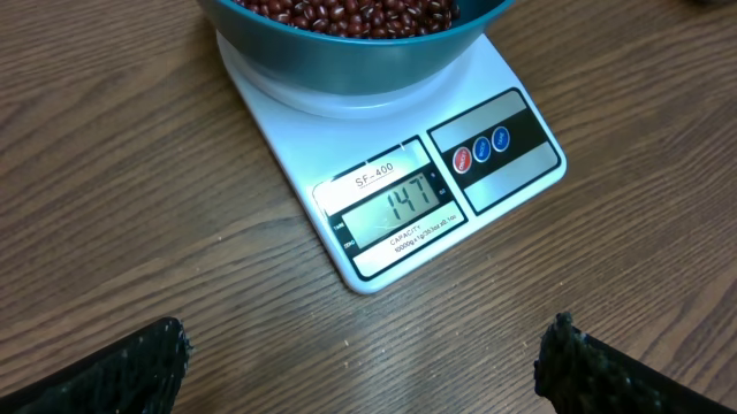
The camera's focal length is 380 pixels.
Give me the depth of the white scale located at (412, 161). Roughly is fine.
It's about 21 cm away.
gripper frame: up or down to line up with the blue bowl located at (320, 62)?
Go up.
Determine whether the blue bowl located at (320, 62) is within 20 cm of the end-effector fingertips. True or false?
true
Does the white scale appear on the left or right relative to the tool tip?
Hmm, right.
